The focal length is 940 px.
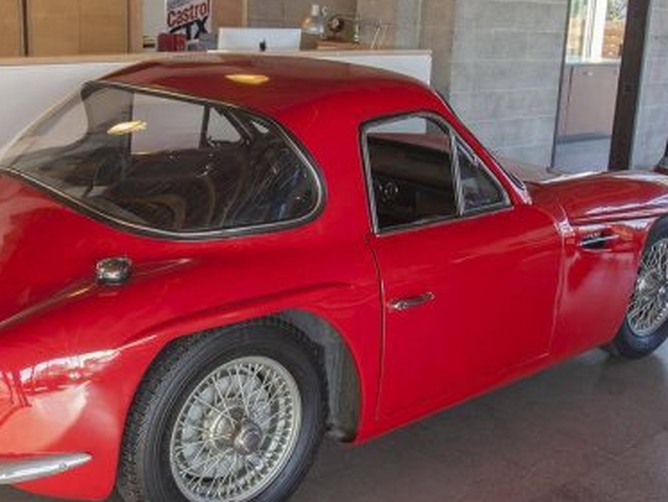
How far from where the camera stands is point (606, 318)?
3798mm

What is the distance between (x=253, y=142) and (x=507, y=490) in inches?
55.1

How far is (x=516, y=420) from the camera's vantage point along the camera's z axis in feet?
11.8

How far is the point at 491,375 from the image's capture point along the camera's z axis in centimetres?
336

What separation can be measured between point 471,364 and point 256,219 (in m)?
0.98

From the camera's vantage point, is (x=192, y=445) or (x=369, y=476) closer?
(x=192, y=445)

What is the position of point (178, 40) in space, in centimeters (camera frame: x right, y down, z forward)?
(-111, -150, 666)

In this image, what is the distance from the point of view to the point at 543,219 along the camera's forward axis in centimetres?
341

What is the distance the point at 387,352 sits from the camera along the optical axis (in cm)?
290

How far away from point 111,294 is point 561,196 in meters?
1.92

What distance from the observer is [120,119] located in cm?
321

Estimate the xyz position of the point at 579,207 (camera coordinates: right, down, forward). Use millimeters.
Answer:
(923, -164, 3602)

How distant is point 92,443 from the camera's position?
2324 millimetres

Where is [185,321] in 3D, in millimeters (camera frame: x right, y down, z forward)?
(-387, 184, 2411)

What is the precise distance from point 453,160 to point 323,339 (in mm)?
844

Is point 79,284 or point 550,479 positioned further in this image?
point 550,479

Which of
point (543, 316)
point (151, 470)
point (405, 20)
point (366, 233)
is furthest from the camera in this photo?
point (405, 20)

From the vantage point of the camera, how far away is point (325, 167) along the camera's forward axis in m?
2.85

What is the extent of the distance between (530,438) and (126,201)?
67.7 inches

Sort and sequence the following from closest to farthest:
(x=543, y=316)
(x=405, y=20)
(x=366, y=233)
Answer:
(x=366, y=233), (x=543, y=316), (x=405, y=20)

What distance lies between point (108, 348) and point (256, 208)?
2.20ft

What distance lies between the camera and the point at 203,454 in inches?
104

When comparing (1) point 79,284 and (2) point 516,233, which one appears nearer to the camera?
(1) point 79,284
